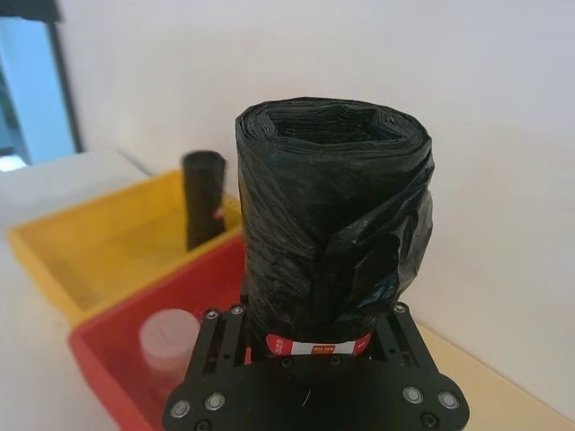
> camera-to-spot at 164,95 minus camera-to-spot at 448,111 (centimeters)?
26.1 cm.
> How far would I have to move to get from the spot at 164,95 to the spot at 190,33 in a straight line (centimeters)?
12.0 cm.
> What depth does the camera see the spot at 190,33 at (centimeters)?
44.5 cm.
